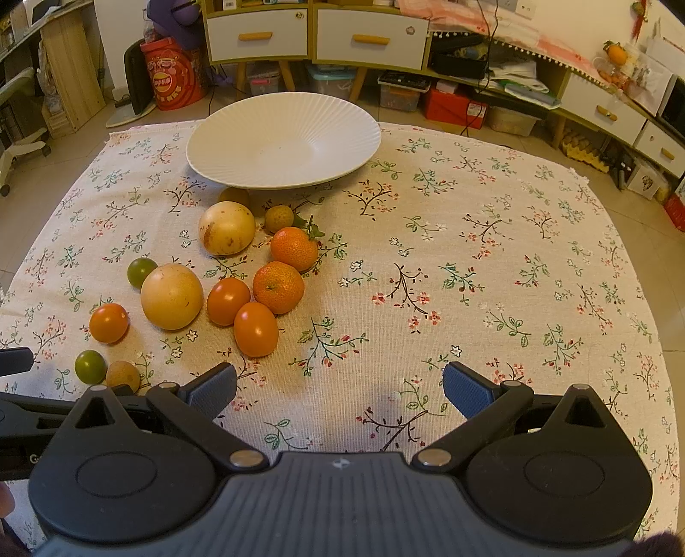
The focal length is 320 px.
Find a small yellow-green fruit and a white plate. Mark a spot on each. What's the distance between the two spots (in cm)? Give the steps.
Small yellow-green fruit: at (279, 217), depth ≈ 26.7 cm
White plate: at (277, 140), depth ≈ 35.2 cm
Difference in the image plane ≈ 12.2 cm
Depth difference = 35.2 − 26.7 = 8.5 cm
Total distance = √(difference in the image plane² + depth difference²) = √(12.2² + 8.5²) = 14.9 cm
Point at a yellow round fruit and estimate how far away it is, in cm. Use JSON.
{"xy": [172, 298], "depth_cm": 20.6}
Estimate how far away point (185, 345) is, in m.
0.218
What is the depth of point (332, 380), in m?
0.206
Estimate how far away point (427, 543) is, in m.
0.035
